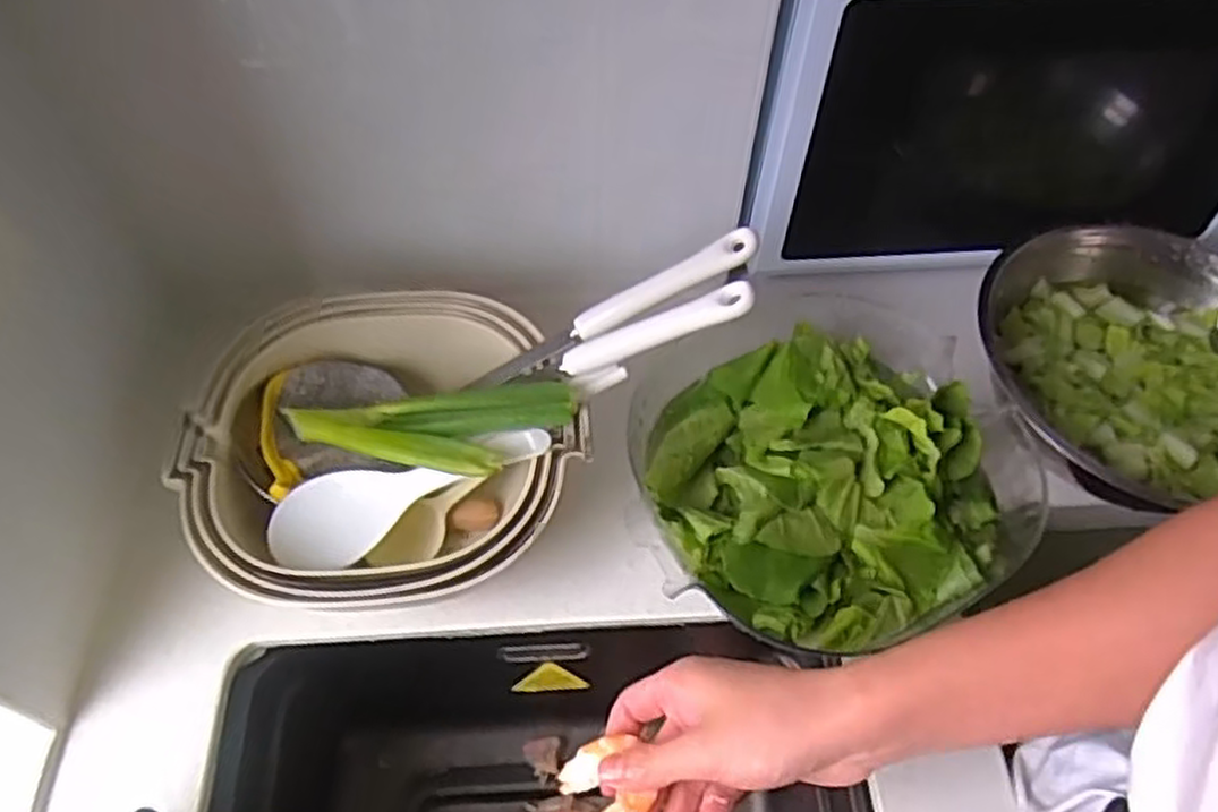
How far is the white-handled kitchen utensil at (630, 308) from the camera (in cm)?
54.9
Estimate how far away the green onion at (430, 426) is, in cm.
52.3
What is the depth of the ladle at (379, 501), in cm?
51.9
